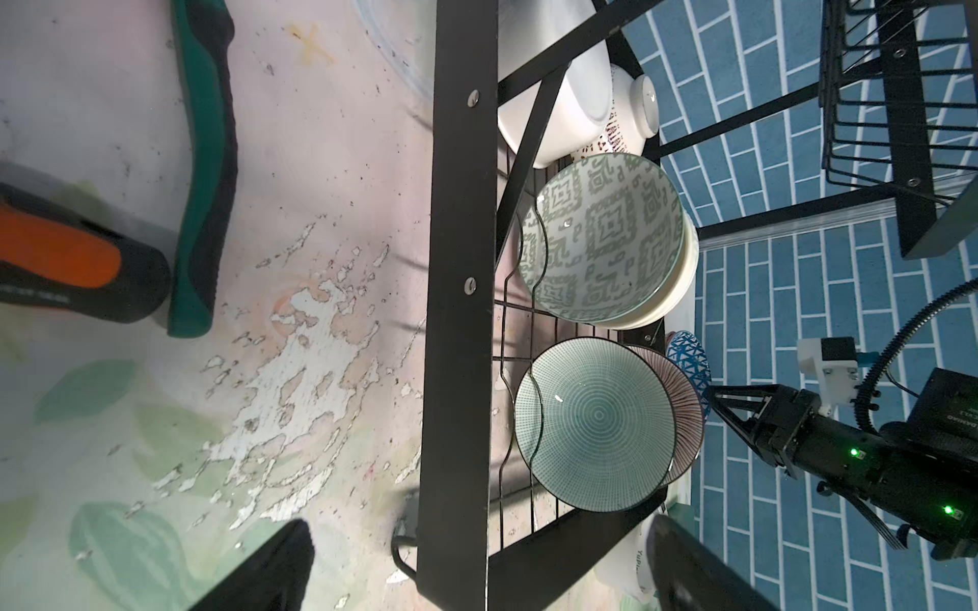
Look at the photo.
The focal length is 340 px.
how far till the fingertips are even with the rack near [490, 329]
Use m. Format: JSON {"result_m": 0.083}
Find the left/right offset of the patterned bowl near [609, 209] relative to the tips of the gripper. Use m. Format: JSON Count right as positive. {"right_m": 0.116}
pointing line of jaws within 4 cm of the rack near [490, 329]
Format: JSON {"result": true}
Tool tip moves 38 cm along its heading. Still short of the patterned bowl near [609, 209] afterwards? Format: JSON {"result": false}
